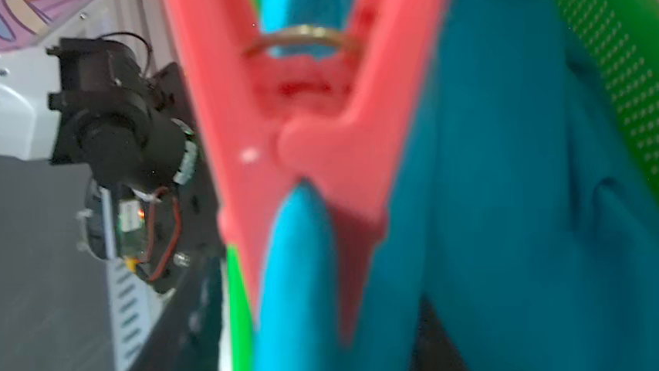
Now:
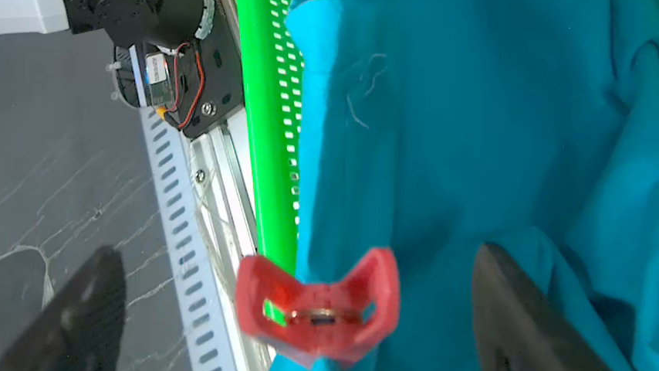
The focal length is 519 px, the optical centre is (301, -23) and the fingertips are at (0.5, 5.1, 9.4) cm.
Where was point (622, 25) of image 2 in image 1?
[579, 163]
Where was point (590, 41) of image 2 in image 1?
[553, 180]
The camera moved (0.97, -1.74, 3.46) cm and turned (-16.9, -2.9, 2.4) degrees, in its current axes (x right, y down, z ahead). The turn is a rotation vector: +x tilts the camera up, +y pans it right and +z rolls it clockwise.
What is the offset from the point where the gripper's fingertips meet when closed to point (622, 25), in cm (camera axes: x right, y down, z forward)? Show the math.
In image 1: (579, 163)
Lens distortion: small, but non-square pixels can throw off triangulation
Depth by eye ≈ 24.1 cm
Right of the camera ≈ 15.0 cm
Down from the camera ≈ 2.0 cm
Offset = (right, down, depth) − fingertips = (15.0, 2.0, 24.1) − (0.5, 5.1, 9.4) = (14.5, -3.1, 14.7) cm
Between the fingers? no
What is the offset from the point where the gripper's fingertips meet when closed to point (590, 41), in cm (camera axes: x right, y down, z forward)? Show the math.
In image 1: (553, 180)
Lens distortion: small, but non-square pixels can throw off triangulation
Depth by eye ≈ 24.9 cm
Right of the camera ≈ 14.0 cm
Down from the camera ≈ 2.8 cm
Offset = (right, down, depth) − fingertips = (14.0, 2.8, 24.9) − (0.5, 5.1, 9.4) = (13.5, -2.3, 15.5) cm
Between the fingers? no
